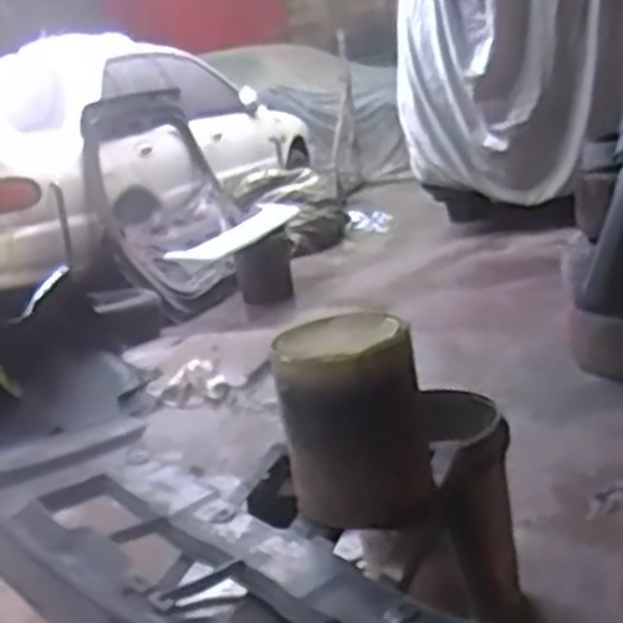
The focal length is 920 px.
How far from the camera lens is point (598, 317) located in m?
2.445

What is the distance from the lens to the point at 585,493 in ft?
6.519

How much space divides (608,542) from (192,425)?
126.5cm

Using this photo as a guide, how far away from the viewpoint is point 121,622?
650mm

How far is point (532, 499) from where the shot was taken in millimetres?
2010

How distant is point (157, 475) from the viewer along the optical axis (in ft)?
4.002

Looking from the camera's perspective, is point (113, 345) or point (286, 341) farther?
point (113, 345)

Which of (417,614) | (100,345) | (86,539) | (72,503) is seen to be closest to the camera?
(417,614)

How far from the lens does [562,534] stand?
6.107ft

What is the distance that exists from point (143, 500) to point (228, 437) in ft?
4.961

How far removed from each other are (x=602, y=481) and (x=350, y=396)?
3.758 ft

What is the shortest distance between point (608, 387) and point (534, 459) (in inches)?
19.65

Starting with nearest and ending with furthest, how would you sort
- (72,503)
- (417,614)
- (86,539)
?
(417,614) < (86,539) < (72,503)

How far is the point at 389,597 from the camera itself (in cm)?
88.3

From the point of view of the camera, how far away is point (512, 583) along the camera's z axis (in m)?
1.536

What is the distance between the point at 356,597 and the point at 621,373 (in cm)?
172.4

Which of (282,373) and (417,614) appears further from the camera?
(282,373)

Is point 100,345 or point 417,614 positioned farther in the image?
point 100,345

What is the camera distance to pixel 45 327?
1615mm

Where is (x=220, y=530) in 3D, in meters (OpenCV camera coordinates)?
(-0.106, 0.256, 1.060)

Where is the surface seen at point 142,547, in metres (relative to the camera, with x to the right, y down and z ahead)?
(-0.186, 0.260, 0.988)

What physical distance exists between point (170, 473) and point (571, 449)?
118.2 centimetres

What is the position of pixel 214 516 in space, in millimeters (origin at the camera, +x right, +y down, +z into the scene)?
(-117, 248, 1092)
